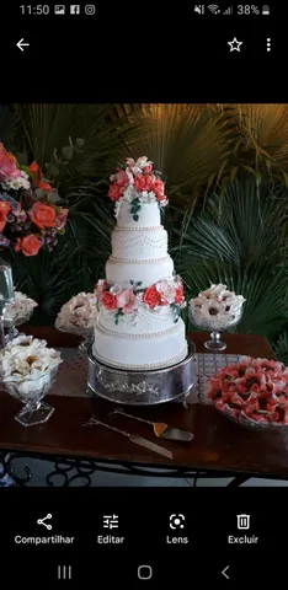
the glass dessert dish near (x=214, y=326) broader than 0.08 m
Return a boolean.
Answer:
true
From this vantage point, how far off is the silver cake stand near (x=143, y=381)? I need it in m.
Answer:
2.06 m, roughly.
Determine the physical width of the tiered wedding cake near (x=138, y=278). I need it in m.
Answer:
I'd say 0.30 m.
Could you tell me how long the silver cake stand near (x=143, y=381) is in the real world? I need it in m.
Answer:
I'd put the silver cake stand near (x=143, y=381) at 0.39 m.
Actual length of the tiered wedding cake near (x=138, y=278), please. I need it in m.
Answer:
Best guess, 0.76 m.
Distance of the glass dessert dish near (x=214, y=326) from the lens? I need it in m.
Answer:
Around 2.53 m.
